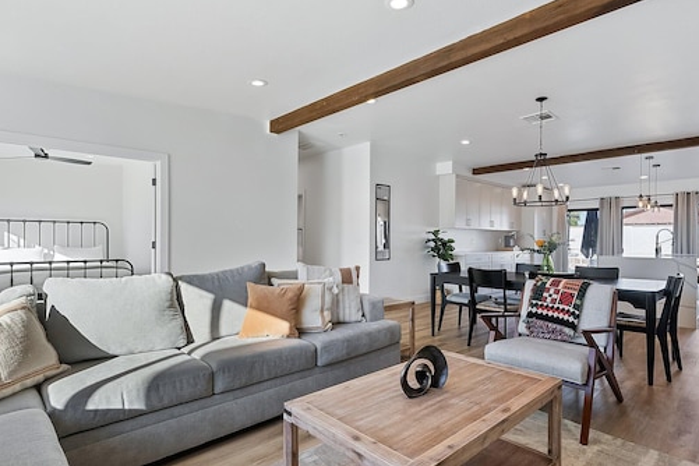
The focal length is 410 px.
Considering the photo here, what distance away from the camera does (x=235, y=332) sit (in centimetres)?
301

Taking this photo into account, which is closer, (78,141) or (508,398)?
(508,398)

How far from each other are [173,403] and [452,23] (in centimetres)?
276

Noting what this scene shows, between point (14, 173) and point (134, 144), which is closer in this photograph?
point (134, 144)

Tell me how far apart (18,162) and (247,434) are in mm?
5738

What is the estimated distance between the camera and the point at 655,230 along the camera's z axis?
827 centimetres

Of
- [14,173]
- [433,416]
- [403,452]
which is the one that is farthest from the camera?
[14,173]

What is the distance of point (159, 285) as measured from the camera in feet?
9.15

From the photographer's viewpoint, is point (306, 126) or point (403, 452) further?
point (306, 126)

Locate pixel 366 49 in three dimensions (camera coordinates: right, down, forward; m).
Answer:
(0.13, -1.30, 2.95)

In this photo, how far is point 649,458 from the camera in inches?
79.2

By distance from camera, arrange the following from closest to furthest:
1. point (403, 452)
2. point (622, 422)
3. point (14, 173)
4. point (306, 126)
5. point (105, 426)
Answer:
point (403, 452)
point (105, 426)
point (622, 422)
point (306, 126)
point (14, 173)

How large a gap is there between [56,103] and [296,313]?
108 inches

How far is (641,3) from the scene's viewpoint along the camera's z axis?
225 centimetres

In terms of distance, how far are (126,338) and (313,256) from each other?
4.47 metres

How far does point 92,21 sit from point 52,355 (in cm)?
198

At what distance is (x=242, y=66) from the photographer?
3.27 m

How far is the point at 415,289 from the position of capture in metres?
6.90

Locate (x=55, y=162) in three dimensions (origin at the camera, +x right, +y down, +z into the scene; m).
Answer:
(-4.26, -1.01, 6.28)

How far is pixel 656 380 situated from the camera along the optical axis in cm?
313

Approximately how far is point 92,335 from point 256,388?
39.4 inches

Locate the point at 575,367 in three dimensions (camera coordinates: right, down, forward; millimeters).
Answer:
(1359, 810, 2304)

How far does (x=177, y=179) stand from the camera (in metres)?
4.18
